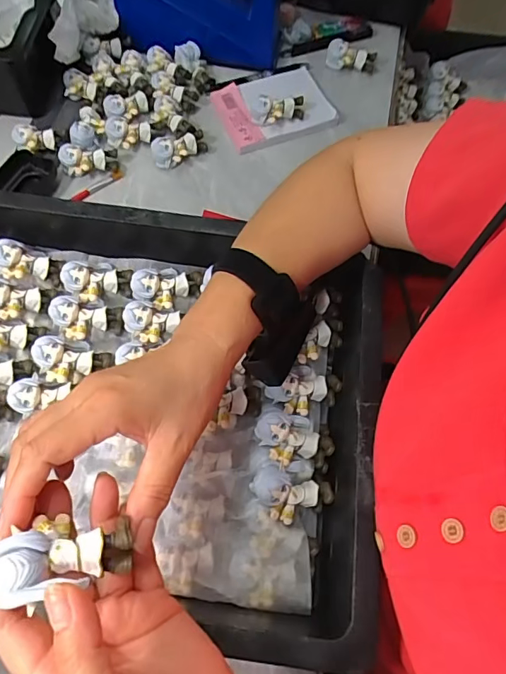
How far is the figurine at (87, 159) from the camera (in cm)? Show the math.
Endpoints: (57, 158), (118, 166)
Real span ≈ 6.9 cm
Apparent span = sqrt((118 - 57)^2 + (166 - 158)^2) = 62 px
Focal length ≈ 450 px
Distance = focal length * real span / apparent span = 450 * 6.9 / 62 = 50.1 cm
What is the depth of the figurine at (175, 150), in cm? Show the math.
Endpoints: (151, 155), (206, 146)
Real span ≈ 6.4 cm
Apparent span = sqrt((206 - 151)^2 + (155 - 146)^2) = 56 px
Distance = focal length * real span / apparent span = 450 * 6.4 / 56 = 51.4 cm
